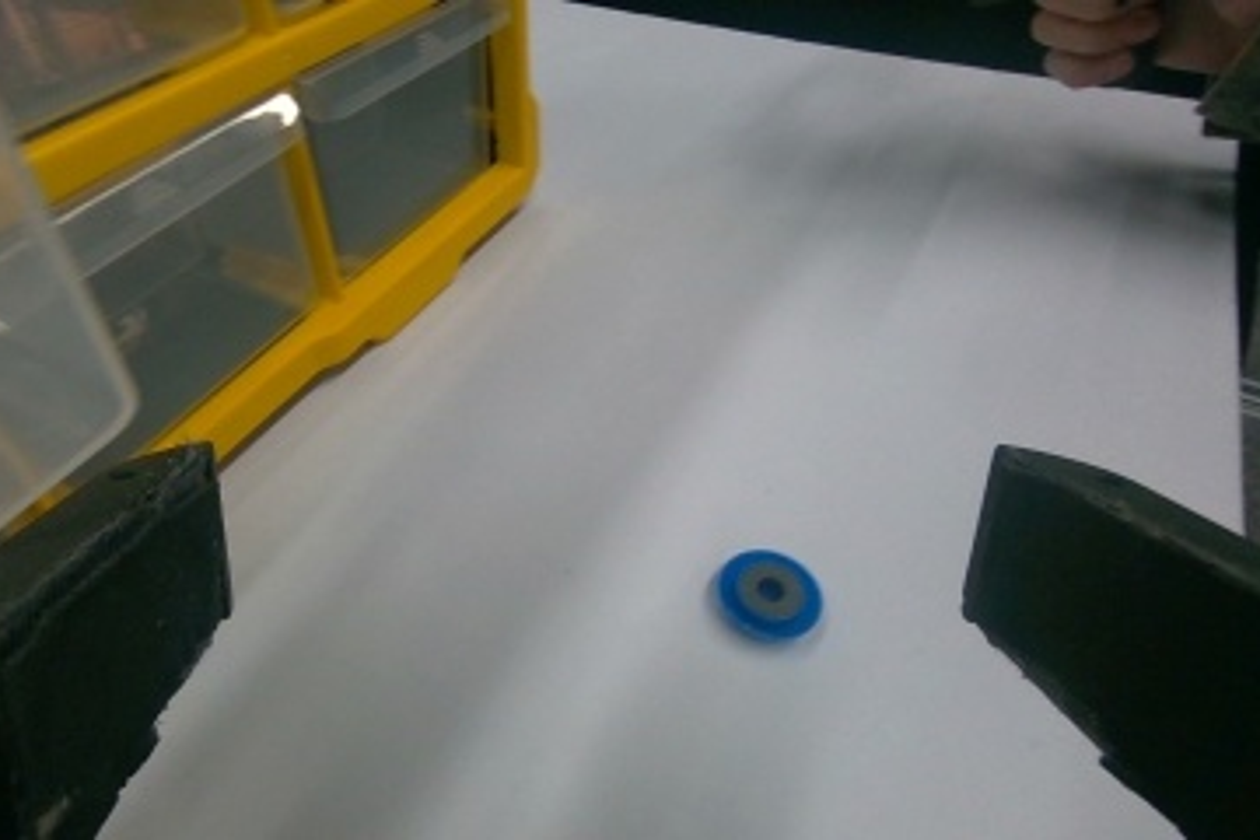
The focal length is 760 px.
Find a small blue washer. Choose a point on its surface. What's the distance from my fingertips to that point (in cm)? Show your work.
Where the fingertips would meet: at (593, 470), depth ≈ 11.4 cm
Small blue washer: at (771, 593), depth ≈ 21.9 cm
Ahead = object depth − fingertip depth = 21.9 − 11.4 = 10.5 cm
Right of the fingertips ≈ 6.1 cm
Down from the fingertips ≈ 4.2 cm
Distance = √(ahead² + right² + down²) = √(10.5² + 6.1² + 4.2²) = 12.8 cm
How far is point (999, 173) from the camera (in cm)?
38.8
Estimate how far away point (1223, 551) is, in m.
0.067
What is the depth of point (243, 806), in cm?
18.7
